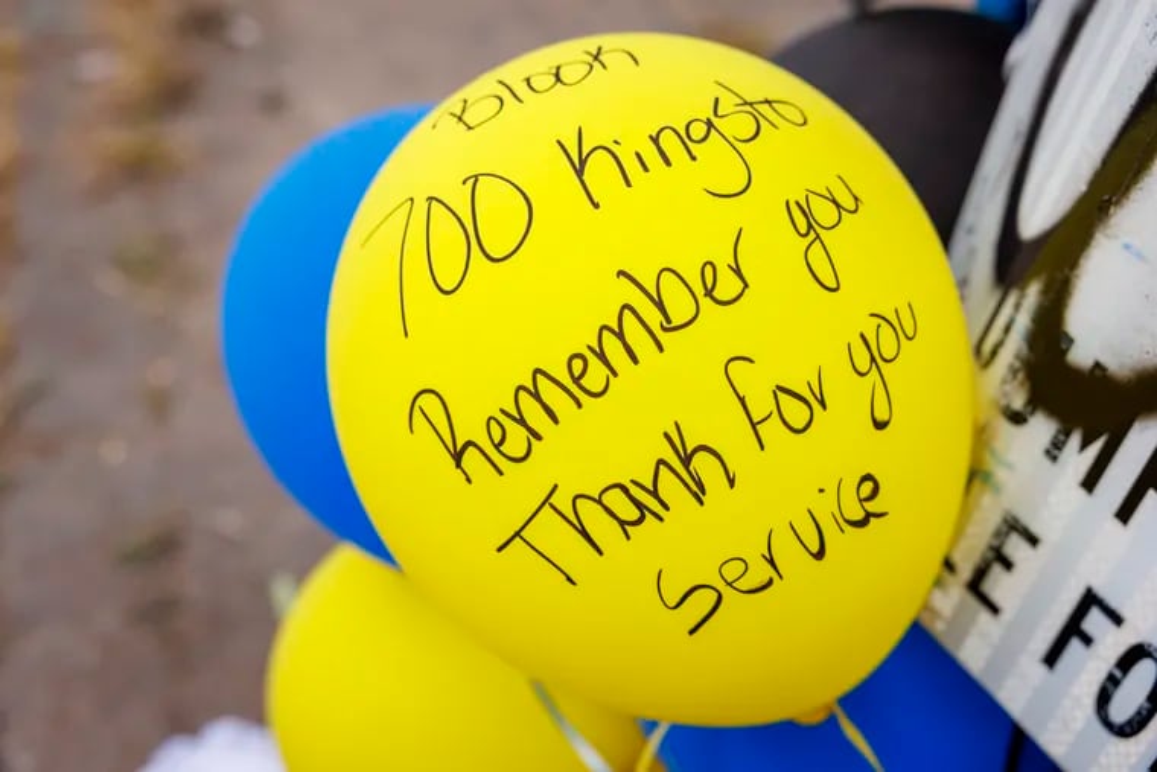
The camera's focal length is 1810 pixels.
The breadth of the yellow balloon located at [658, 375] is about 24.6 cm.
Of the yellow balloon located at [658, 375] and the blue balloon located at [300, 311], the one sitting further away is the blue balloon.
